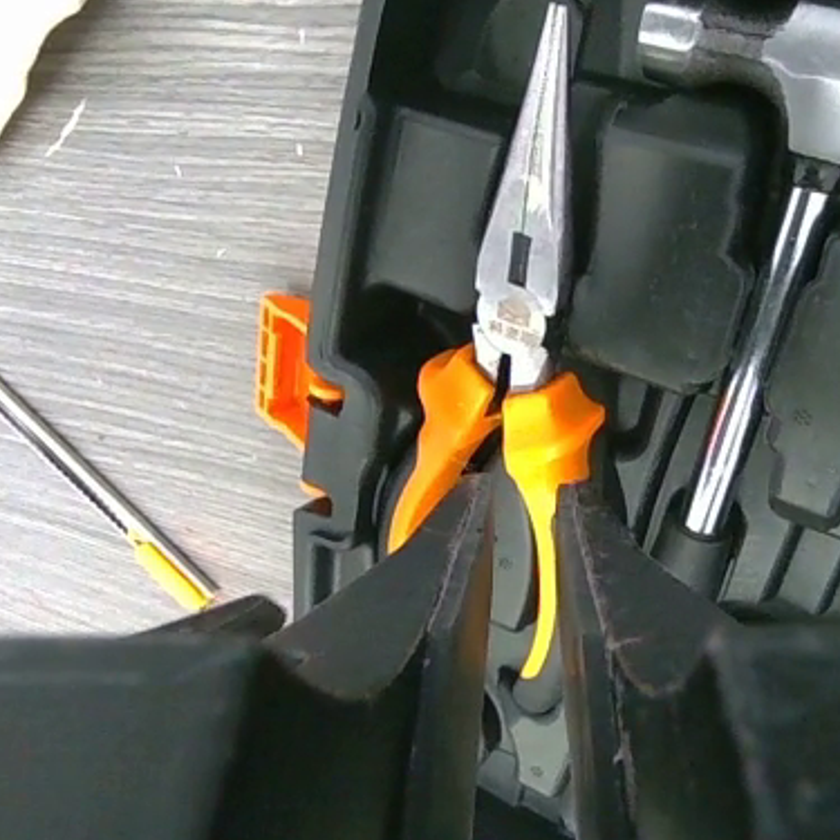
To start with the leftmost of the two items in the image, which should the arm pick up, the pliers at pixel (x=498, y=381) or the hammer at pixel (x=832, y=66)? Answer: the pliers
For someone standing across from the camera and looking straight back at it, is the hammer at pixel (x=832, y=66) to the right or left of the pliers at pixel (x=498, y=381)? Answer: left
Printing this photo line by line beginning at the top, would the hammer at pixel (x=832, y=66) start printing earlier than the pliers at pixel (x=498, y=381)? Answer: yes
